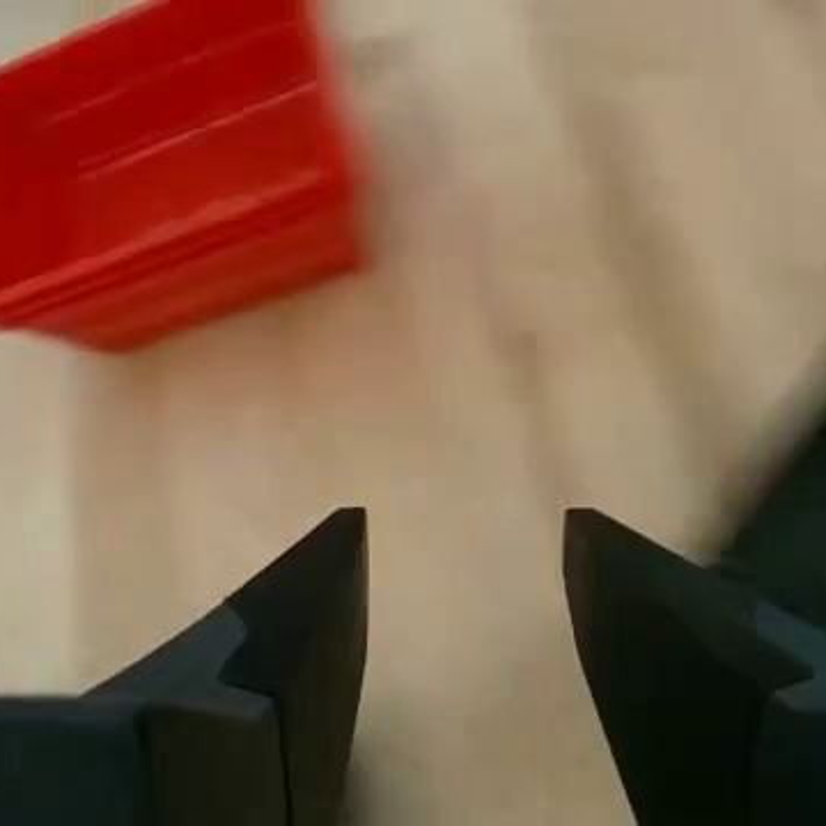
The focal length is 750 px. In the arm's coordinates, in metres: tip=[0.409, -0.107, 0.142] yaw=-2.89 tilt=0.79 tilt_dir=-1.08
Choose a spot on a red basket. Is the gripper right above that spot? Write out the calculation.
Red basket: pixel (157, 180)
Where the gripper would land: (534, 653)
Error right in the picture ≈ -0.152 m
Error up in the picture ≈ 0.211 m
Picture right, in the arm's axes = (cos(yaw), sin(yaw)) = (cos(-2.89), sin(-2.89)) = (-0.969, -0.249)
Picture up, in the arm's axes = (-sin(yaw), cos(yaw)) = (0.249, -0.969)
Move = error right × picture right + error up × picture up = -0.152 × (-0.969, -0.249) + 0.211 × (0.249, -0.969) = (0.200, -0.167) m
New position = tip + move = (0.409, -0.107) + (0.200, -0.167) = (0.609, -0.274) m
Length of the move = √(0.200² + (-0.167)²) = 0.261 m
Lined up (within 0.02 m)? 0.261 ≥ 0.02, so no
